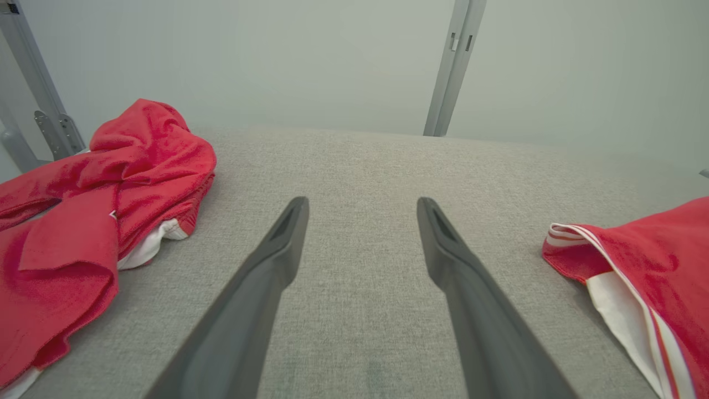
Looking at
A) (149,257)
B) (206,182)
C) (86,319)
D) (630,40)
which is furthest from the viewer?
(630,40)

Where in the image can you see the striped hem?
(622, 281)

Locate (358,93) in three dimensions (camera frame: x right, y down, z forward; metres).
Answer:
(0.012, -0.221, 0.612)

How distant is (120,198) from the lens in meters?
0.188

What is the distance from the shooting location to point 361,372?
14.7 centimetres

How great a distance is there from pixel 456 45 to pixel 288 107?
1.260ft

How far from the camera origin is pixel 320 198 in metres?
0.256

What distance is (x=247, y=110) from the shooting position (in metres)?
0.634

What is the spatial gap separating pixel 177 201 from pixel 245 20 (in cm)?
49.0

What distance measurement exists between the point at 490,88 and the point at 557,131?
0.710 feet

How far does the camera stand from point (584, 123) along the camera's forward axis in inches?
24.79

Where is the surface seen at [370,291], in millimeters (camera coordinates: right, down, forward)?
(12, 68, 185)

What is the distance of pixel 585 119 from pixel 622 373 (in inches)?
26.58

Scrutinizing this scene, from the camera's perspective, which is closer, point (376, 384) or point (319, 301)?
point (376, 384)

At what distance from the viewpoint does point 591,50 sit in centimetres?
54.0

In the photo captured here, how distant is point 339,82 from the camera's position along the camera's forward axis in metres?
0.596

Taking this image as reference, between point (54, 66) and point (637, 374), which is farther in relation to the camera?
point (54, 66)

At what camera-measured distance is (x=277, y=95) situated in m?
0.614
